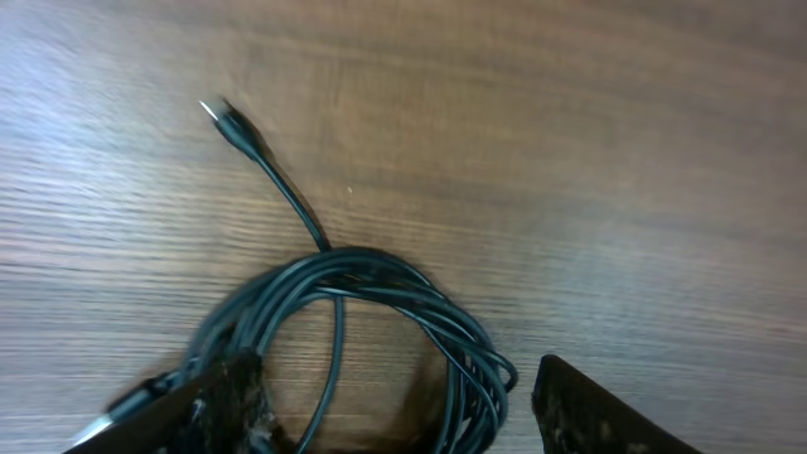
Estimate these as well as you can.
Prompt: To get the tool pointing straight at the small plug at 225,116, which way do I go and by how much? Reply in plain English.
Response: Needs 0.069 m left and 0.041 m up to point at the small plug at 225,116.

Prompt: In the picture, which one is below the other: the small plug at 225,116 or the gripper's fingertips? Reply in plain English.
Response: The gripper's fingertips appear below the small plug at 225,116 in the picture.

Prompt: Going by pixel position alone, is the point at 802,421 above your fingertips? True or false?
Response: False.

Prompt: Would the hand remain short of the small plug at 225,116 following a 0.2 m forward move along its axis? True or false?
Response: false

